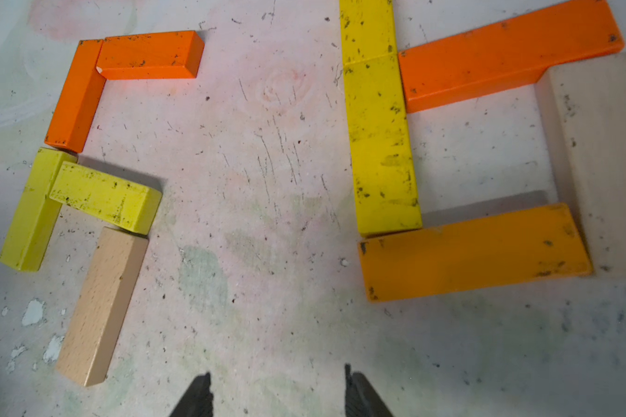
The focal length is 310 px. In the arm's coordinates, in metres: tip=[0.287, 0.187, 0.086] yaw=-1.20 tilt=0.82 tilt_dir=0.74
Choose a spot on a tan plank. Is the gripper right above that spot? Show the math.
Tan plank: at (609, 169)
Going straight down, the gripper lands at: (322, 354)
Gap right in the image ≈ 0.124 m
Gap up in the image ≈ 0.074 m
Image right, in the arm's axes = (cos(yaw), sin(yaw)) = (cos(-1.20), sin(-1.20)) = (0.362, -0.932)
Image up, in the arm's axes = (-sin(yaw), cos(yaw)) = (0.932, 0.362)
Move = gap right × image right + gap up × image up = 0.124 × (0.362, -0.932) + 0.074 × (0.932, 0.362) = (0.114, -0.089) m
Goal = tip + move = (0.287, 0.187) + (0.114, -0.089) = (0.401, 0.098) m
Distance to move = √(0.114² + (-0.089)²) = 0.145 m
Lined up (within 0.02 m)? 0.145 ≥ 0.02, so no
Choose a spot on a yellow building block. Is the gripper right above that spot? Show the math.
Yellow building block: at (388, 212)
Going straight down, the gripper lands at: (322, 354)
Gap right in the image ≈ 0.038 m
Gap up in the image ≈ 0.064 m
Image right, in the arm's axes = (cos(yaw), sin(yaw)) = (cos(-1.20), sin(-1.20)) = (0.362, -0.932)
Image up, in the arm's axes = (-sin(yaw), cos(yaw)) = (0.932, 0.362)
Move = gap right × image right + gap up × image up = 0.038 × (0.362, -0.932) + 0.064 × (0.932, 0.362) = (0.073, -0.012) m
Goal = tip + move = (0.287, 0.187) + (0.073, -0.012) = (0.360, 0.175) m
Distance to move = √(0.073² + (-0.012)²) = 0.074 m
Lined up (within 0.02 m)? 0.074 ≥ 0.02, so no
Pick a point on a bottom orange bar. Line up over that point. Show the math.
Bottom orange bar: at (519, 247)
Going straight down, the gripper lands at: (322, 354)
Gap right in the image ≈ 0.089 m
Gap up in the image ≈ 0.046 m
Image right, in the arm's axes = (cos(yaw), sin(yaw)) = (cos(-1.20), sin(-1.20)) = (0.362, -0.932)
Image up, in the arm's axes = (-sin(yaw), cos(yaw)) = (0.932, 0.362)
Move = gap right × image right + gap up × image up = 0.089 × (0.362, -0.932) + 0.046 × (0.932, 0.362) = (0.075, -0.066) m
Goal = tip + move = (0.287, 0.187) + (0.075, -0.066) = (0.362, 0.121) m
Distance to move = √(0.075² + (-0.066)²) = 0.100 m
Lined up before the move (within 0.02 m)? 0.100 ≥ 0.02, so no
